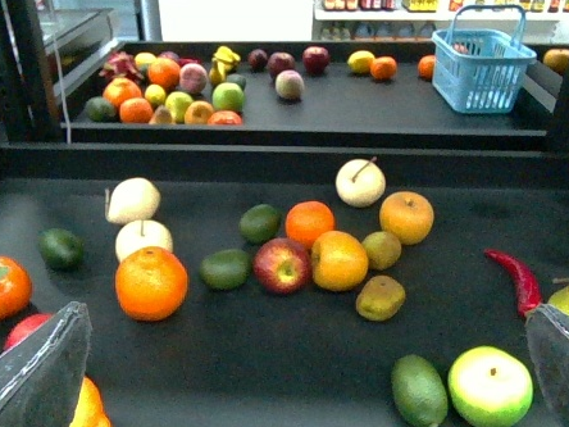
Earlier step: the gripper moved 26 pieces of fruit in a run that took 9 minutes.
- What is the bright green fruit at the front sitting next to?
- It is next to a dark green, oval fruit.
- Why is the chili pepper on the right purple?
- It's red, not purple.
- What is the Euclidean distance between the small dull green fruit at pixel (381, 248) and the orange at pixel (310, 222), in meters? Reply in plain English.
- As the crow flies, the small dull green fruit at pixel (381, 248) to the orange at pixel (310, 222) is 0.115 metres.
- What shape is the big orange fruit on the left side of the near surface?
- It is round, like a ball.
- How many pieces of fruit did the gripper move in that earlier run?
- It moved 26 pieces of fruit.
